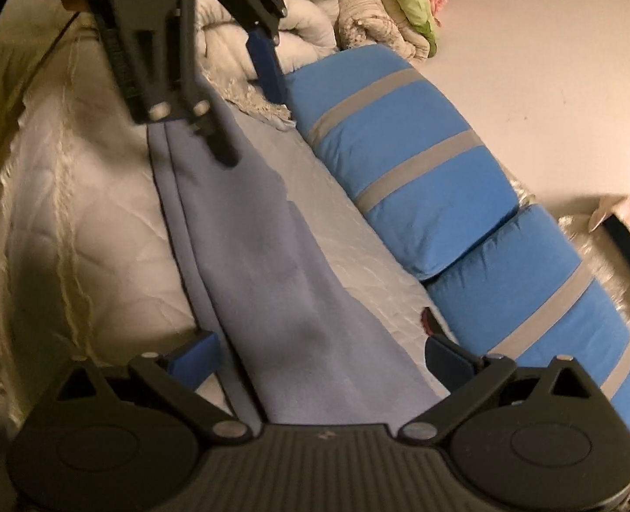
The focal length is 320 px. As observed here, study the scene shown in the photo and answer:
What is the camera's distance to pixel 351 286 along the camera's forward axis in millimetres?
357

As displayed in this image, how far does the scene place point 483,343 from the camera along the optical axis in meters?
0.51

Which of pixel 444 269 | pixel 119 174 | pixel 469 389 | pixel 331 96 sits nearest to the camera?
pixel 469 389

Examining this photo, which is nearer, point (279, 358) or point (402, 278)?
point (279, 358)

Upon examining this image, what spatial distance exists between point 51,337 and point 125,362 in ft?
0.12

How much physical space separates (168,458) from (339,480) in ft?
0.10

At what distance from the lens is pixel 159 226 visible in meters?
0.19

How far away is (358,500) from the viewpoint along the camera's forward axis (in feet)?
0.12

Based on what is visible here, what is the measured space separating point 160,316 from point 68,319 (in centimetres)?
4.9

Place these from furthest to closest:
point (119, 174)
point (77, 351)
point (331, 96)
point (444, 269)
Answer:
point (331, 96) → point (444, 269) → point (119, 174) → point (77, 351)

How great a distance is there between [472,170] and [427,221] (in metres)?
0.16

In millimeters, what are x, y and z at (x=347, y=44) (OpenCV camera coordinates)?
(87, -579, 749)

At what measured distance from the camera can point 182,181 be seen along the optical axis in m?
0.21

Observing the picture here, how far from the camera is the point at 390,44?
78.6 cm

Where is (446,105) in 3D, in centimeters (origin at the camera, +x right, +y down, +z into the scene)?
(29.8, -34.4, 64.3)

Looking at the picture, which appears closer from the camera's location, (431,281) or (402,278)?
(402,278)

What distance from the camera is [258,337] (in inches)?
6.60

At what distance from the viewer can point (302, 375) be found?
0.521 ft

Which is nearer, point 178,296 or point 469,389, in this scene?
point 469,389

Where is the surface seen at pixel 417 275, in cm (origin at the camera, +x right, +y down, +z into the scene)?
(19.3, 3.6, 59.3)

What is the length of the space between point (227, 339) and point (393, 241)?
49.7cm

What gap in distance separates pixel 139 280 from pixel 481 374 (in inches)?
6.22

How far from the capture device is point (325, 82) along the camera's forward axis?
68.6 cm
